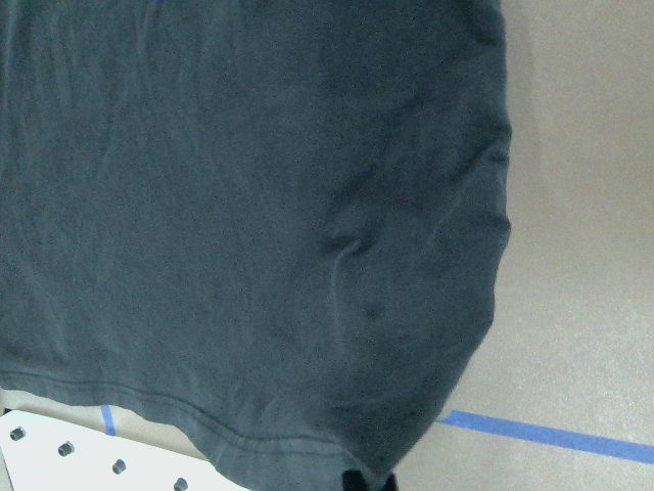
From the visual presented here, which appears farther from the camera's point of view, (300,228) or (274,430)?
(274,430)

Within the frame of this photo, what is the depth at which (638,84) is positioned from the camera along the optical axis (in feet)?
0.625

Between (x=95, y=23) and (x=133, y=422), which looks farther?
(x=133, y=422)

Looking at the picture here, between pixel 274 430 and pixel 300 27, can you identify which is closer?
pixel 300 27

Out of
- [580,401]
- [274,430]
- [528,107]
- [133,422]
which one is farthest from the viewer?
[133,422]

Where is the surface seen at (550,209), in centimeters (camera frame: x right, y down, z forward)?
(10.1, -1.6, 21.4)

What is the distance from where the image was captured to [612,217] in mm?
206

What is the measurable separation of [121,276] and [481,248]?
22.5 centimetres

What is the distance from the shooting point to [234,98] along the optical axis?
0.250 m

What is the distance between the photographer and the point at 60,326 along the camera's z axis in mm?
345

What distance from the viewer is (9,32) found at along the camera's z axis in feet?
0.983

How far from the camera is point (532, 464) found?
25.1cm

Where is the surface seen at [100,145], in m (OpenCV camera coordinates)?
(-0.143, -0.062, 0.297)

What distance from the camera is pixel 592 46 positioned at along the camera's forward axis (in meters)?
0.193

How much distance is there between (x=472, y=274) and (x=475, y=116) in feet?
0.235

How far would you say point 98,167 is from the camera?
300 mm

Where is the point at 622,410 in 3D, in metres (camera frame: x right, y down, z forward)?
(0.142, 0.080, 0.226)

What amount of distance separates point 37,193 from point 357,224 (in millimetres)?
238

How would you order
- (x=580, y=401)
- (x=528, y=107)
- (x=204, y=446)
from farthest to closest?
(x=204, y=446)
(x=580, y=401)
(x=528, y=107)

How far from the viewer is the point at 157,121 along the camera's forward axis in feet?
0.903

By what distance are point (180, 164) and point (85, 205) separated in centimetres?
8.5

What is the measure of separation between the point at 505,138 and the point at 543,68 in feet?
0.107

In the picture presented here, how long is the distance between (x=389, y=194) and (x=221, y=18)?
12.6 cm
